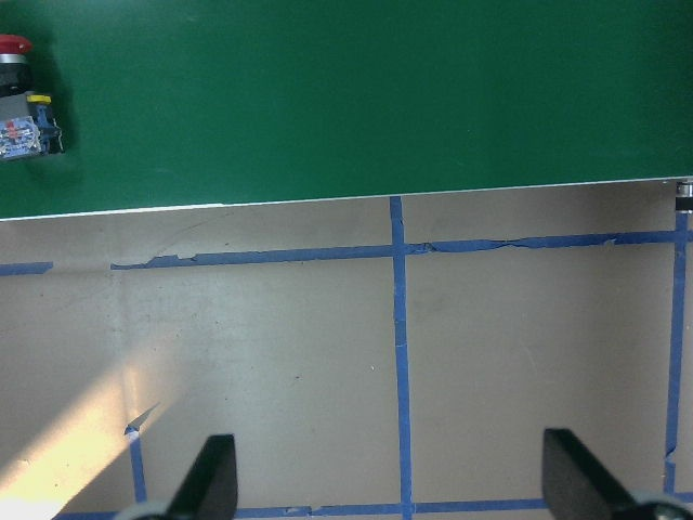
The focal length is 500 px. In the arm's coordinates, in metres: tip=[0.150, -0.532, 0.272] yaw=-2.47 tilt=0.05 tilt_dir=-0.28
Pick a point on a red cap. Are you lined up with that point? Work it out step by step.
Red cap: pixel (13, 43)
Spot straight below the gripper: (372, 302)
Error right in the picture ≈ -0.231 m
Error up in the picture ≈ 0.193 m
Picture right, in the arm's axes = (cos(yaw), sin(yaw)) = (cos(-2.47), sin(-2.47)) = (-0.783, -0.622)
Picture up, in the arm's axes = (-sin(yaw), cos(yaw)) = (0.622, -0.783)
Move = error right · picture right + error up · picture up = -0.231 · (-0.783, -0.622) + 0.193 · (0.622, -0.783) = (0.301, -0.007) m
Target = tip + move = (0.150, -0.532) + (0.301, -0.007) = (0.451, -0.539) m
Length of the move = √(0.301² + (-0.007)²) = 0.301 m
Lined up (within 0.02 m)? 0.301 ≥ 0.02, so no
